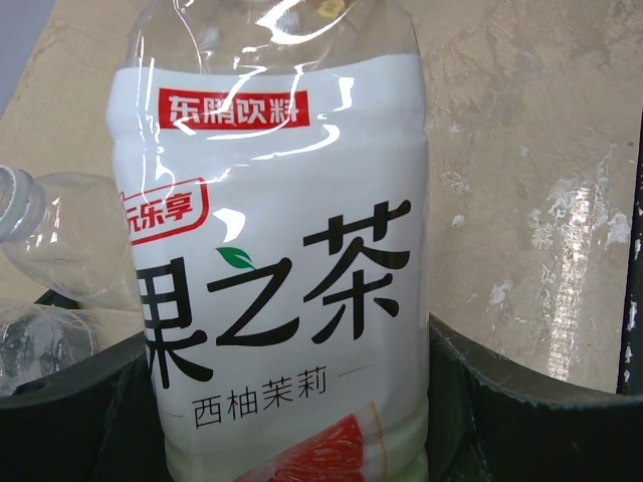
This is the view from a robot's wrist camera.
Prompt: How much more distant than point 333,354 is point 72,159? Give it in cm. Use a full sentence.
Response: How much farther point 72,159 is than point 333,354 from the camera: 36.2 cm.

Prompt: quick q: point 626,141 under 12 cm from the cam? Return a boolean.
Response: False

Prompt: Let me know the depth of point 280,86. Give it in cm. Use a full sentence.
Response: Looking through the camera, point 280,86 is about 7.1 cm away.

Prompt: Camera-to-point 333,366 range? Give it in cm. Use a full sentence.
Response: The range from the camera to point 333,366 is 8.1 cm.

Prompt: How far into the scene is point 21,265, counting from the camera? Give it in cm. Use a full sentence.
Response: Point 21,265 is at a depth of 16.4 cm.

